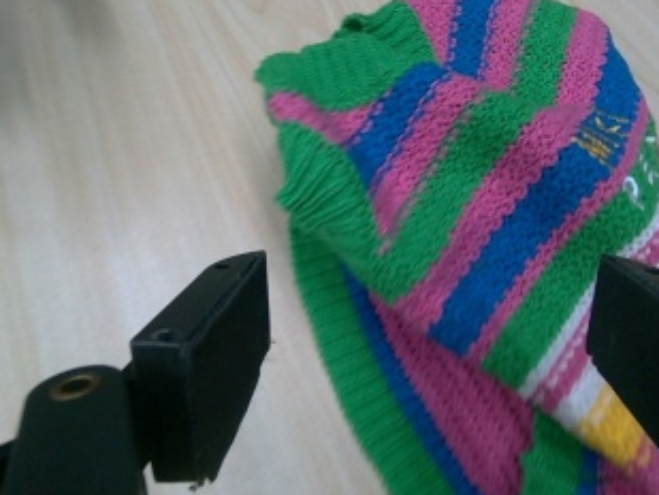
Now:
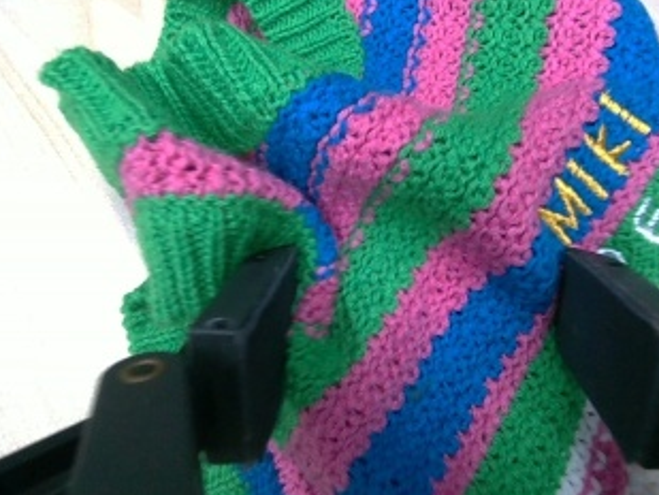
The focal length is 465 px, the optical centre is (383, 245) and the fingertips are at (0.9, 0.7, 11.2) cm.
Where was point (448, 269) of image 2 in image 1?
[499, 187]
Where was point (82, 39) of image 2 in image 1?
[290, 48]
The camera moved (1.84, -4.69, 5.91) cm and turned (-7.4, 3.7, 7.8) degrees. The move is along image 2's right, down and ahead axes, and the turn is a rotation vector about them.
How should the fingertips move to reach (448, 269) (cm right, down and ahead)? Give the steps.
In image 1: (499, 187)
Lens distortion: small
Corrected for the turn = (499, 187) rotated by (7.4, -3.7, -7.8) degrees = (457, 112)
Shift in y = 112 − 269 = -157 px
Pixels from centre = 112 − 245 = -133 px
Depth = (focal length × move down − pixels from centre × move ahead) / shift = (465 × (-4.69) − (-133) × 5.91) / (-157) = (-2180.85 − (-786.03)) / (-157) = -1394.82 / (-157) = 8.9 cm
Right of the camera = (x − centre x) × depth / focal length = (448 − 383) × 8.9 / 465 = 1.2 cm
Down from the camera = (y − centre y) × depth / focal length = (269 − 245) × 8.9 / 465 = 0.5 cm
From the fingertips = (right, down, depth) − fingertips = (1.2, 0.5, 8.9) − (0.9, 0.7, 11.2) = (0.3, -0.2, -2.3) cm
Between the fingers? yes
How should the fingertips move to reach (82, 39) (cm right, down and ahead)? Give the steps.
In image 1: (290, 48)
Lens distortion: small
Corrected for the turn = (290, 48) rotated by (7.4, -3.7, -7.8) degrees = (219, -13)
Shift in x = 219 − 82 = 137 px
Pixels from centre = 219 − 383 = -164 px
Depth = (focal length × move right − pixels from centre × move ahead) / shift = (465 × 1.84 − (-164) × 5.91) / 137 = (855.6 − (-969.24)) / 137 = 1824.84 / 137 = 13.3 cm
Right of the camera = (x − centre x) × depth / focal length = (82 − 383) × 13.3 / 465 = -8.6 cm
Down from the camera = (y − centre y) × depth / focal length = (39 − 245) × 13.3 / 465 = -5.9 cm
From the fingertips = (right, down, depth) − fingertips = (-8.6, -5.9, 13.3) − (0.9, 0.7, 11.2) = (-9.5, -6.6, 2.1) cm
Between the fingers? no
